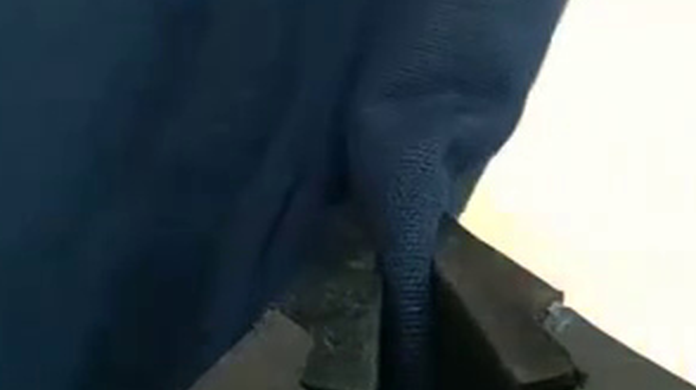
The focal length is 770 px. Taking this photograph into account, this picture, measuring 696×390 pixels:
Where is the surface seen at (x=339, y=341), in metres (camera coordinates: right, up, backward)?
(-0.001, -0.013, -0.069)

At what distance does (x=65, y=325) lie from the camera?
115mm

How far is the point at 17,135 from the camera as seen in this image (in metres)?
0.111

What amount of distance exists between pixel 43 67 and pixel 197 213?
0.107 feet

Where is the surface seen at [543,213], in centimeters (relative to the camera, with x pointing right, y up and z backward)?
(3.9, -0.3, -15.7)

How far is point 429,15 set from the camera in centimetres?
11.3

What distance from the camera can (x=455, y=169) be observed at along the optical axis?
0.109 metres

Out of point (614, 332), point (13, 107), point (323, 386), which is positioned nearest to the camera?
point (323, 386)

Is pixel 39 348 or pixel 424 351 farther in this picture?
pixel 39 348

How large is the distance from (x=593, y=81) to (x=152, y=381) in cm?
10.9

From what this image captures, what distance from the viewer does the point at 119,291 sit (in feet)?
0.386

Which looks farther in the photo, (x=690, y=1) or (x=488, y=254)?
(x=690, y=1)

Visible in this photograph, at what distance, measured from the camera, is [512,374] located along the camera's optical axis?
0.207 ft

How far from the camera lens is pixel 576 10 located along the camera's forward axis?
163 mm

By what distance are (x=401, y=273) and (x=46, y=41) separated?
0.215ft

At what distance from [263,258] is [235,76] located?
30 mm

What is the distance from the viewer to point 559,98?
6.29 inches

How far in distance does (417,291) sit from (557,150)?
83 millimetres

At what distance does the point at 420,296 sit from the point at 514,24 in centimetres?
5.2

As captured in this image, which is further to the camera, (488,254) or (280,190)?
(280,190)

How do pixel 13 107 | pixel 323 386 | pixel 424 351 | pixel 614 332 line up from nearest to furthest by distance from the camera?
pixel 323 386 → pixel 424 351 → pixel 13 107 → pixel 614 332

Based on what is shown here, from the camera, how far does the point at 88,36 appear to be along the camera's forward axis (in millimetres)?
116

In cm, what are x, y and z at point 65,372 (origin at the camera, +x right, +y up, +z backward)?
(-4.2, -2.6, -11.4)
